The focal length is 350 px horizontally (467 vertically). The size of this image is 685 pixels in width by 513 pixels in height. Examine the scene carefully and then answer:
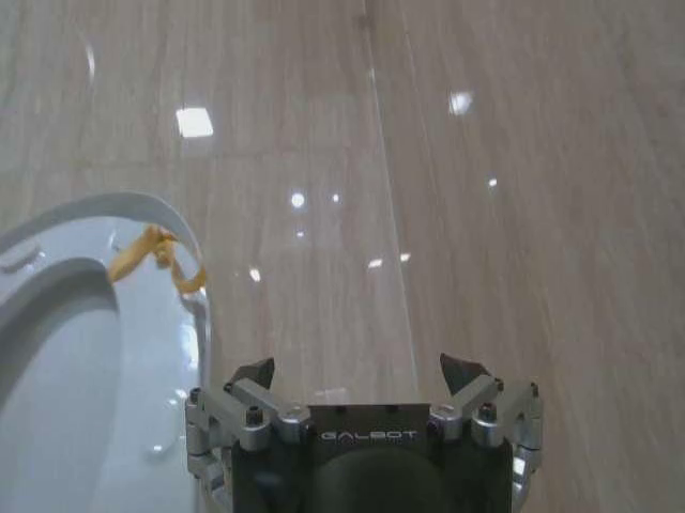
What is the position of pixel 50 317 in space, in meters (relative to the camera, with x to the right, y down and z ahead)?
(-0.368, 0.050, 0.423)

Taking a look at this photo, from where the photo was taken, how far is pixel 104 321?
423 mm

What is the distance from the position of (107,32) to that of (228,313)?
0.666 meters

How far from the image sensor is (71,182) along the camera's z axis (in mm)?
667

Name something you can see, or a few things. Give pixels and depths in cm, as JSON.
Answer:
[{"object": "lid", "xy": [97, 322], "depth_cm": 42.4}]

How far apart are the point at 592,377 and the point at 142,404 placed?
1.236ft

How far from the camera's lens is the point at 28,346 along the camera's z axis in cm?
41.2

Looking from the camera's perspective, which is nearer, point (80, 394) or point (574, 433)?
point (574, 433)

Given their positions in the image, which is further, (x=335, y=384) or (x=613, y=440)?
(x=335, y=384)

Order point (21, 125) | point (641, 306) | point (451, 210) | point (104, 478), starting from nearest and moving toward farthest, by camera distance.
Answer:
point (641, 306) < point (104, 478) < point (451, 210) < point (21, 125)

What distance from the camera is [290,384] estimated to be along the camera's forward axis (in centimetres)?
56.3

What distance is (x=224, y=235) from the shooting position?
0.657m

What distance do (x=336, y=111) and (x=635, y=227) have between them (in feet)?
2.194

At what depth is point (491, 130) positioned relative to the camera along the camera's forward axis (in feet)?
1.173

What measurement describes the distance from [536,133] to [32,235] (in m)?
0.594

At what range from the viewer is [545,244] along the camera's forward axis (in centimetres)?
28.5

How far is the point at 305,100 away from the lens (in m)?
0.798

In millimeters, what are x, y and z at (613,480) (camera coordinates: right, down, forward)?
(175, 108, 228)
